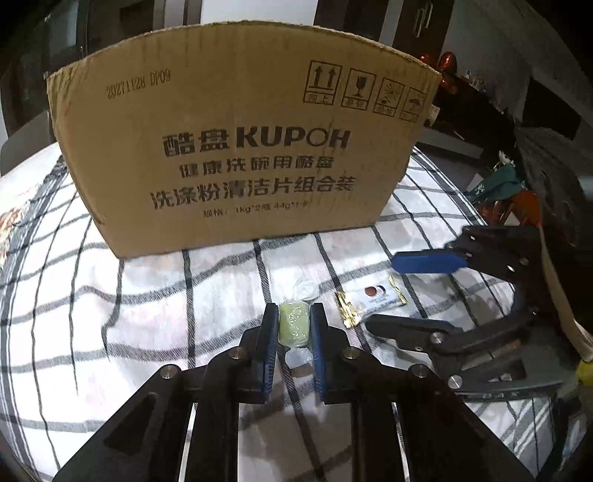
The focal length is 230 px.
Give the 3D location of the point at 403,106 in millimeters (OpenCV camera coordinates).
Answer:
(67, -89, 106)

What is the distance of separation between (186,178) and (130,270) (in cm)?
9.4

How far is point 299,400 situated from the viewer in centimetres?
11.3

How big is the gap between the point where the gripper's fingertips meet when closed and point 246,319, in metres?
0.033

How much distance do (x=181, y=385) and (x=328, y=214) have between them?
150 millimetres

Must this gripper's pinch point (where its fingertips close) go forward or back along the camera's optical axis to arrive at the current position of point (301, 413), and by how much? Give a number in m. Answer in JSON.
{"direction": "back", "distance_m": 0.022}

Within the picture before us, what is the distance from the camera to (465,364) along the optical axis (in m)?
0.076

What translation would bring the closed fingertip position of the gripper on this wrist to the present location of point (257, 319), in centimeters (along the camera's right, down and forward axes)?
(-2.3, 0.8, 1.1)

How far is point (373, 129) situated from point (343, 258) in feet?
0.336

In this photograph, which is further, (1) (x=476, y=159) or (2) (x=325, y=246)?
(1) (x=476, y=159)

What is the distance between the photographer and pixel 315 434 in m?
0.101

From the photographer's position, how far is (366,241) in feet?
0.643

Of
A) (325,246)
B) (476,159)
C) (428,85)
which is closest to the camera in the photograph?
(428,85)

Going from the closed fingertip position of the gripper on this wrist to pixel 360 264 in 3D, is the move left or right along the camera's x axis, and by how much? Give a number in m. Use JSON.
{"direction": "right", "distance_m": 0.054}

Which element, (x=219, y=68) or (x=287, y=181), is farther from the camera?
(x=287, y=181)

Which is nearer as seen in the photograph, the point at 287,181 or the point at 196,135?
the point at 196,135

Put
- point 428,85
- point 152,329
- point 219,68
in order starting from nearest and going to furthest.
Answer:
point 219,68, point 428,85, point 152,329

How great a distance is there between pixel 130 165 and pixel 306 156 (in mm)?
99

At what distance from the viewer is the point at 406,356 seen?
0.136 m

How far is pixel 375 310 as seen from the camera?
149mm

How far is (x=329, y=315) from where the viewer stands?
0.150 meters

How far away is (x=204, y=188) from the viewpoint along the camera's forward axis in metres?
0.122

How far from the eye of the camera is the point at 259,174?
0.126 meters

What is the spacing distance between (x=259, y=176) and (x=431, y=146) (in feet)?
9.286

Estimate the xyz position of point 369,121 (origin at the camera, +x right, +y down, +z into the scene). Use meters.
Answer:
(0.044, -0.076, 0.112)

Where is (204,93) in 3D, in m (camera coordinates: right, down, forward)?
(-0.040, -0.071, 0.078)

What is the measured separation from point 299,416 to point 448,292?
0.166 m
